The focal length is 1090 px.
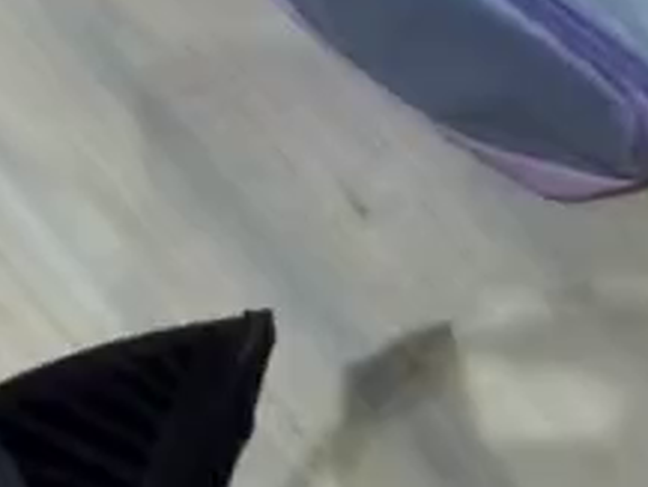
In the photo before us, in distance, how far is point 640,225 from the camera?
0.340 metres

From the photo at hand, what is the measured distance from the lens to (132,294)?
1.250ft

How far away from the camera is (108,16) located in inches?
15.12

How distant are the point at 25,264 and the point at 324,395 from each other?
0.111 meters

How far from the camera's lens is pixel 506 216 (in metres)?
0.351

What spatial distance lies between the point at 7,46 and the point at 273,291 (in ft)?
0.406

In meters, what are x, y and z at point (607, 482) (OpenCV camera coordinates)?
(0.091, 0.077, 0.342)

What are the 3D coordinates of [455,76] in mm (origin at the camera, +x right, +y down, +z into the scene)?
(36, -45, 293)

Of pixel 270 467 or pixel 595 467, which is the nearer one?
pixel 595 467

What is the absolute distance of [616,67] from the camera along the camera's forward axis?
26.1 centimetres

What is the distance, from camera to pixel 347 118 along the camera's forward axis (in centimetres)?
36.4

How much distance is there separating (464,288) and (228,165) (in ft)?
0.291

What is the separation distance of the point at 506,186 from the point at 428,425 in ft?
0.270

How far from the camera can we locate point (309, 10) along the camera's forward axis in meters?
0.330

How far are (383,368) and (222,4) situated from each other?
0.133 m

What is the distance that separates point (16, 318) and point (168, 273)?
5.5cm

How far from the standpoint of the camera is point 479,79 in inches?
11.21

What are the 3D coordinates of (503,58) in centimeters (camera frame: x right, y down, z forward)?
(4.4, -4.6, 26.8)

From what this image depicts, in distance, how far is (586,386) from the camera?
34.4 centimetres
